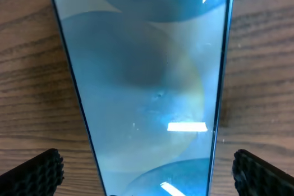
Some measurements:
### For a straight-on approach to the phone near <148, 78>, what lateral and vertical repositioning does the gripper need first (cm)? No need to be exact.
right 0 cm and up 4 cm

